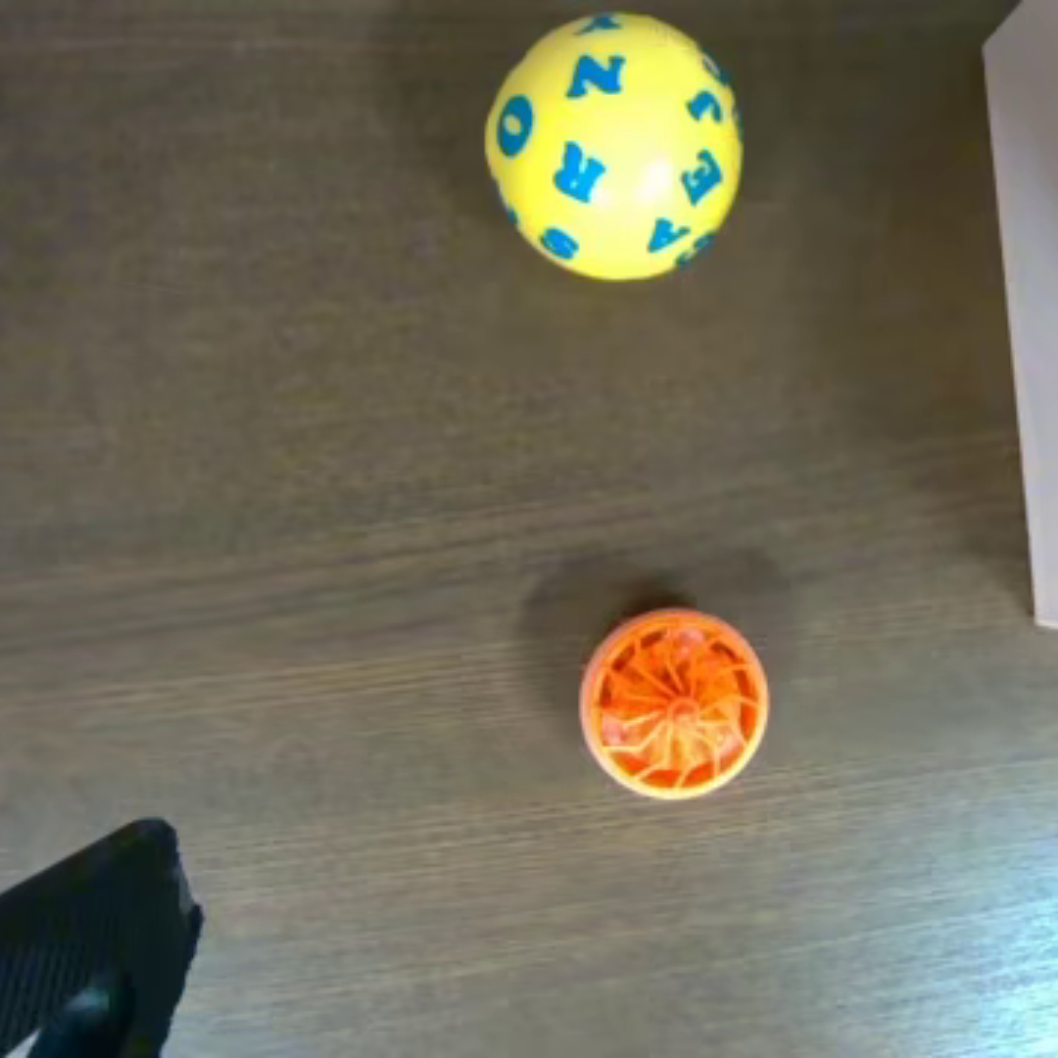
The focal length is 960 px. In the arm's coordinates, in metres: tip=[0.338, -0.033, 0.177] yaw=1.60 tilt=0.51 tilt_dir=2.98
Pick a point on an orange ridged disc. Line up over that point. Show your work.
Orange ridged disc: at (671, 703)
Where the gripper would land: (586, 683)
Offset right in the picture ≈ 0.023 m
Offset up in the picture ≈ -0.006 m
Picture right, in the arm's axes = (cos(yaw), sin(yaw)) = (cos(1.60), sin(1.60)) = (-0.029, 1.000)
Picture up, in the arm's axes = (-sin(yaw), cos(yaw)) = (-1.000, -0.029)
Move = offset right * picture right + offset up * picture up = 0.023 * (-0.029, 1.000) + (-0.006) * (-1.000, -0.029) = (0.005, 0.023) m
Goal = tip + move = (0.338, -0.033) + (0.005, 0.023) = (0.343, -0.010) m
Length of the move = sqrt(0.005^2 + 0.023^2) = 0.024 m
Lined up already (within 0.02 m)? 0.024 >= 0.02, so no
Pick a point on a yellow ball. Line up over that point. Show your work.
Yellow ball: at (612, 121)
Where the gripper would land: (586, 683)
Offset right in the picture ≈ 0.004 m
Offset up in the picture ≈ 0.135 m
Picture right, in the arm's axes = (cos(yaw), sin(yaw)) = (cos(1.60), sin(1.60)) = (-0.029, 1.000)
Picture up, in the arm's axes = (-sin(yaw), cos(yaw)) = (-1.000, -0.029)
Move = offset right * picture right + offset up * picture up = 0.004 * (-0.029, 1.000) + 0.135 * (-1.000, -0.029) = (-0.135, 0.000) m
Goal = tip + move = (0.338, -0.033) + (-0.135, 0.000) = (0.203, -0.033) m
Length of the move = sqrt((-0.135)^2 + 0.000^2) = 0.135 m
Lined up already (within 0.02 m)? 0.135 >= 0.02, so no
